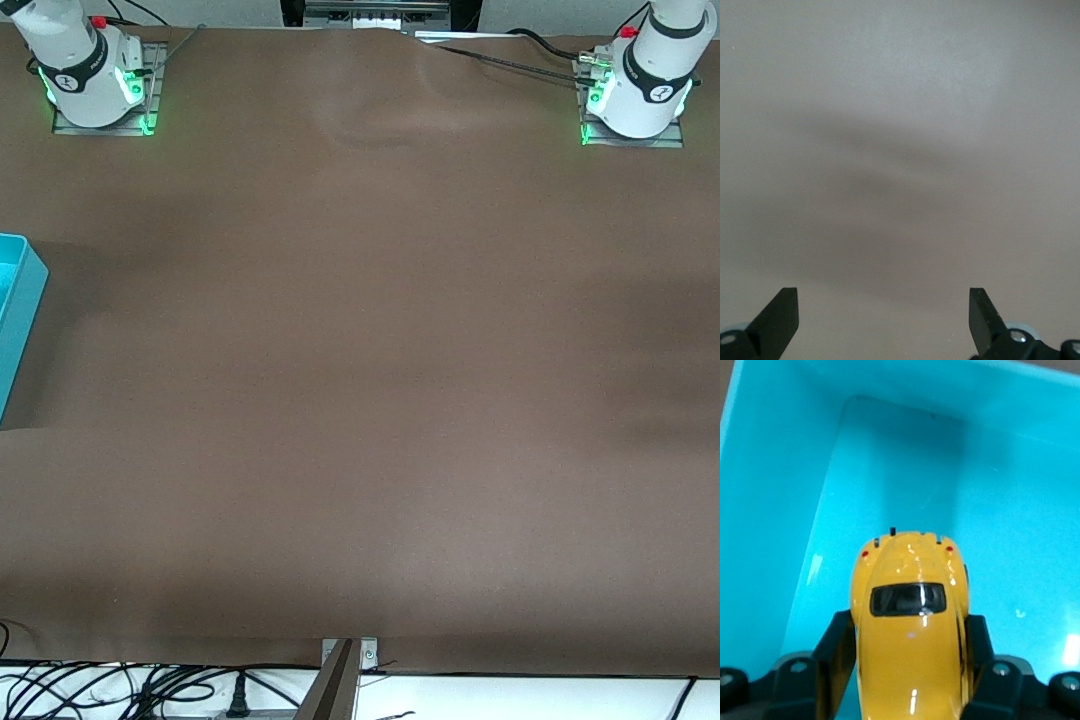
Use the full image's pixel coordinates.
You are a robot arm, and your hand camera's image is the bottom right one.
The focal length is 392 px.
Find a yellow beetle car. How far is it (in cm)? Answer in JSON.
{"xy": [909, 628], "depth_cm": 13.3}
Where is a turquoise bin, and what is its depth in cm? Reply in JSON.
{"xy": [765, 462], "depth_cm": 20.8}
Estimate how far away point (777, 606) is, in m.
0.256
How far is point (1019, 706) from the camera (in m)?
0.104
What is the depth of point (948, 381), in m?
0.207
